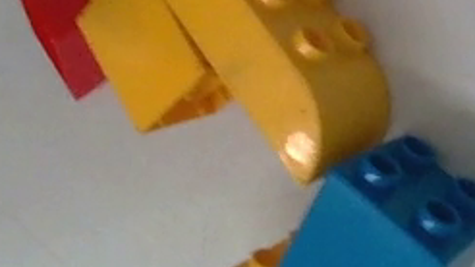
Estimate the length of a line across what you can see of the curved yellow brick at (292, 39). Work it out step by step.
Physical size ≈ 3.5 cm
Edge pixels: (227, 87), (337, 7)
Size in pixels = sqrt((337 - 227)^2 + (87 - 7)^2) = 136 px
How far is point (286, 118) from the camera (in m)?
0.172
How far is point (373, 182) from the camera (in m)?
0.165
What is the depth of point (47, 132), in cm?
28.1
